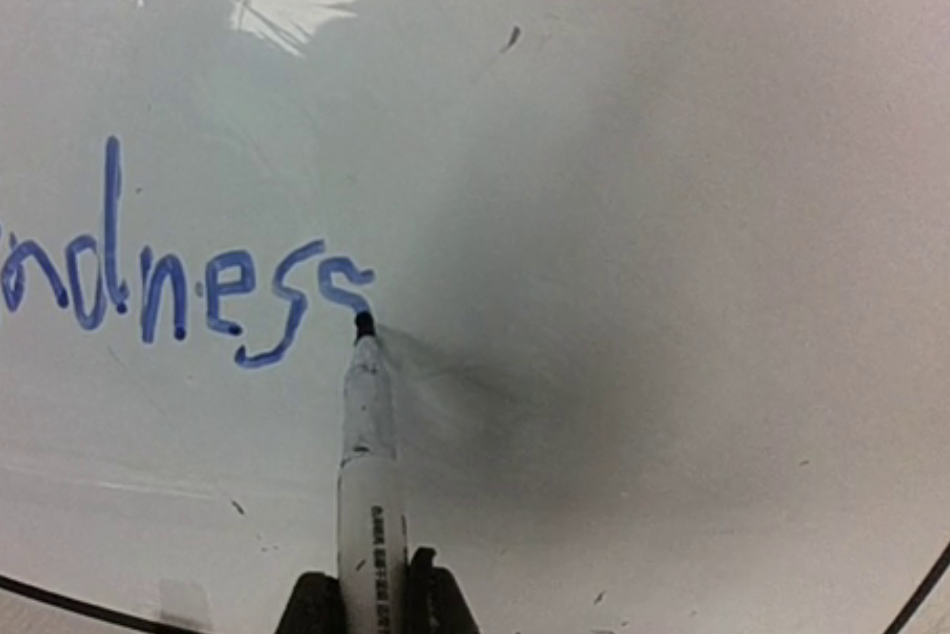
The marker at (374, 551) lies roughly 0.5 inches from the fingertips.
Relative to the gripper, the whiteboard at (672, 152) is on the right.
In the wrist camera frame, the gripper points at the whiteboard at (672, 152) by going up.
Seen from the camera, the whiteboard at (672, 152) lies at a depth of 4.5 inches.
